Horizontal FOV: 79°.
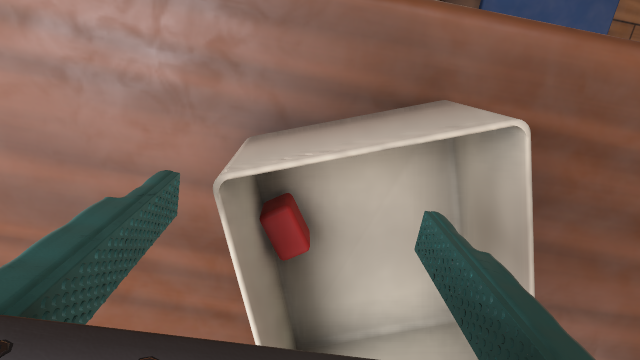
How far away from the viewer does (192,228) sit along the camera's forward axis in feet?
1.154

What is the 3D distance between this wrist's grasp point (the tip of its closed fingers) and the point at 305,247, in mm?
114

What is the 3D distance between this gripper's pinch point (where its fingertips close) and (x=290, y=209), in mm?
101

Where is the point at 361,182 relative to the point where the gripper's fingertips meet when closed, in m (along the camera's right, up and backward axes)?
(0.046, 0.015, -0.133)

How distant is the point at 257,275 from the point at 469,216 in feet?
0.594

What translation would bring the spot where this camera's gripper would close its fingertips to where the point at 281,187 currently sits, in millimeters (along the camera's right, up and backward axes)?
(-24, 11, -132)

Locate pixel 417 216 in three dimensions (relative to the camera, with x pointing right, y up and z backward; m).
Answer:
(0.088, -0.033, -0.352)

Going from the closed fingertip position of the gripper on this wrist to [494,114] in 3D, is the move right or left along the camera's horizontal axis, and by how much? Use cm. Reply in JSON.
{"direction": "right", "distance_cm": 11.4}

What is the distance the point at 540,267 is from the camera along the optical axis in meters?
0.376

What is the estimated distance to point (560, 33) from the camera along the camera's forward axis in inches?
12.46

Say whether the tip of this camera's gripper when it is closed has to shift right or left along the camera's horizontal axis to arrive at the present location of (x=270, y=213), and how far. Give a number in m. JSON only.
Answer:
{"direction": "left", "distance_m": 0.030}

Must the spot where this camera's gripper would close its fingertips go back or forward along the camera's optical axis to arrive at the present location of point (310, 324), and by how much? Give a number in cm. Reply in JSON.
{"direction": "forward", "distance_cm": 17.4}

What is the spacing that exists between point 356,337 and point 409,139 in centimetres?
24.7

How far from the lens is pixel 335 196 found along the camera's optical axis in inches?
13.53

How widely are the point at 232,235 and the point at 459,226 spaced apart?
21.9 cm

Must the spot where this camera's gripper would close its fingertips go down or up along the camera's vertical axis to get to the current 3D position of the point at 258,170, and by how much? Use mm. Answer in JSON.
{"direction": "up", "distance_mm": 23}

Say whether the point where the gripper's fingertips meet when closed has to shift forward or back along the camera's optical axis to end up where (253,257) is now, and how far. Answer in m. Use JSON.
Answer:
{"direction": "forward", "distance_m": 0.063}

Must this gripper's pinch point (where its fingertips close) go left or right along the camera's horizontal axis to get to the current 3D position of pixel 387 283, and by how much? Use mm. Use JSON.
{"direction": "right", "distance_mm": 74}

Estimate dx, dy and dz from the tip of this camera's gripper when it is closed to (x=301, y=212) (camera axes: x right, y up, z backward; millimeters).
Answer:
(-7, -12, -140)

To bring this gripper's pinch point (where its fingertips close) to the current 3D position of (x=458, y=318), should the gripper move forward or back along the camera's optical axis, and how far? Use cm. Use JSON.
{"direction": "back", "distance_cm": 5.3}
